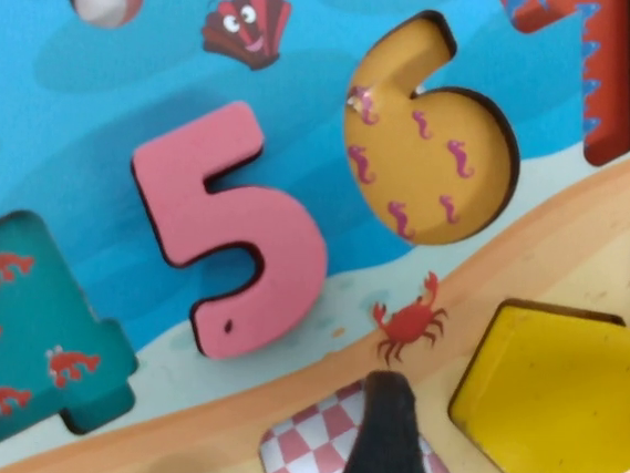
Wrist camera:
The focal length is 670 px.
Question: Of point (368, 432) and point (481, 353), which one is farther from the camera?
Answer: Point (481, 353)

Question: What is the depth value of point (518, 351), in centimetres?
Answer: 13.2 centimeters

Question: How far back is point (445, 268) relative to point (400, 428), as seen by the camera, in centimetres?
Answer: 4.1 centimeters

